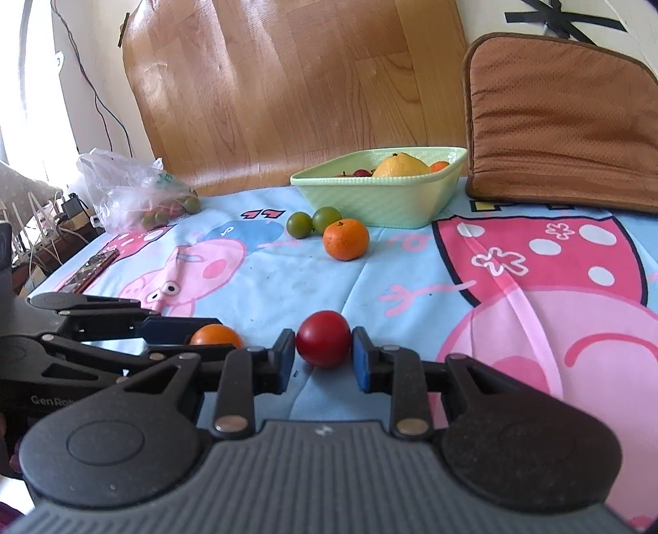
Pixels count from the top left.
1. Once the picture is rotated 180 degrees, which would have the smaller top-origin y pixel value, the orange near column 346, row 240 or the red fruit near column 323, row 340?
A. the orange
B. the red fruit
B. the red fruit
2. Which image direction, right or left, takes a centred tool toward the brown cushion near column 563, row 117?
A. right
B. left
A. right
